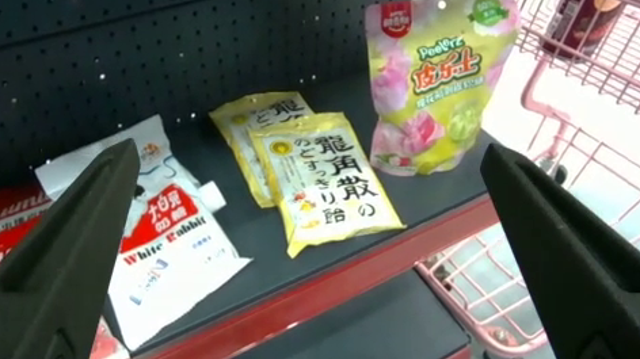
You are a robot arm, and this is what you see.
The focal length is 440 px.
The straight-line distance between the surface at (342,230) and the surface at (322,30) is 308 mm.
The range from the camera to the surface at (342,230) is 474 mm.
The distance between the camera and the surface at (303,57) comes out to 640 mm.
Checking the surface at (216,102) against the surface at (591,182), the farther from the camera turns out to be the surface at (591,182).
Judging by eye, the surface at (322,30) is 630 mm from the camera.
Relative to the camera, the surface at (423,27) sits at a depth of 471 mm.
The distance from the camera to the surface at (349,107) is 646 mm.
